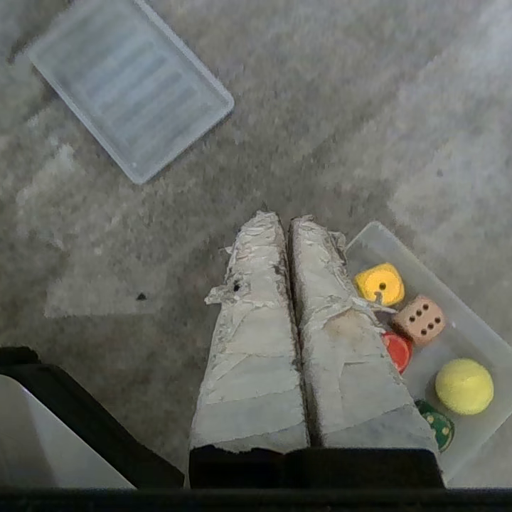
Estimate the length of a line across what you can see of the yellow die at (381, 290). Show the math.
True span ≈ 4.9 cm
Edges: (372, 268), (388, 306)
Apparent span = √((388 − 372)² + (306 − 268)²) = 41 px
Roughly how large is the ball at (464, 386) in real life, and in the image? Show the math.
True span ≈ 6.4 cm
Edges: (448, 408), (481, 365)
Apparent span = √((481 − 448)² + (408 − 365)²) = 54 px
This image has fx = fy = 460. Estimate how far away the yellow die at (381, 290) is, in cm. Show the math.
Distance from the camera = focal length × true span ÷ apparent span = 460 × 4.9 ÷ 41 = 55.0 cm
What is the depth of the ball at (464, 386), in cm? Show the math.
Distance from the camera = focal length × true span ÷ apparent span = 460 × 6.4 ÷ 54 = 54.5 cm
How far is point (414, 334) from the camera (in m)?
0.546
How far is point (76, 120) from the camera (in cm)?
65.8
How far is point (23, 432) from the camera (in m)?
0.367
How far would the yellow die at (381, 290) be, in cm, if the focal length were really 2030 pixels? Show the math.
Distance from the camera = focal length × true span ÷ apparent span = 2030 × 4.9 ÷ 41 = 242.6 cm
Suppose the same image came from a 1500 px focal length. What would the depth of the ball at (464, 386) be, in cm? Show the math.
Distance from the camera = focal length × true span ÷ apparent span = 1500 × 6.4 ÷ 54 = 177.8 cm
